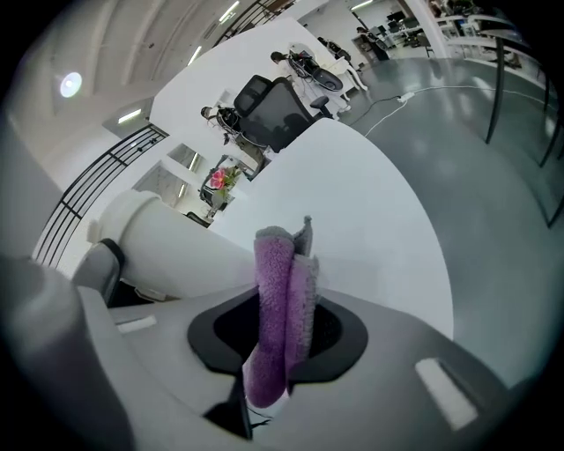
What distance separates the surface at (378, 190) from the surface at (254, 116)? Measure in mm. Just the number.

1153

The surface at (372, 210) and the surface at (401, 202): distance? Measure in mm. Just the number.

31

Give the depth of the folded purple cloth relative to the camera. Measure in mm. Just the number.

76

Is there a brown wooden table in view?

No.

